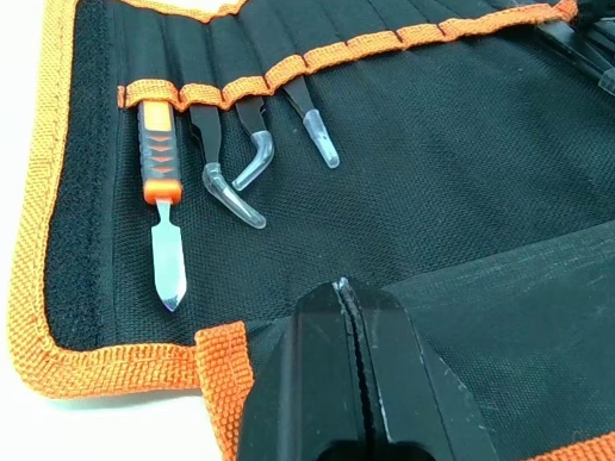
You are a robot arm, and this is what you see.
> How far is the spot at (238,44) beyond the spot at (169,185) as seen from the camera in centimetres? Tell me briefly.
By about 4.6 cm.
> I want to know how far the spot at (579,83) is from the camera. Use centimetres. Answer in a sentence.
That's 14.5 cm.
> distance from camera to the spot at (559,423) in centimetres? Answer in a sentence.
The camera is 8.6 cm from the spot at (559,423).
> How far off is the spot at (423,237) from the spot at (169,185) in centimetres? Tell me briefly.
6.5 cm
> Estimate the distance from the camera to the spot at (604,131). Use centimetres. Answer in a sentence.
It's roughly 13.2 cm from the lens.
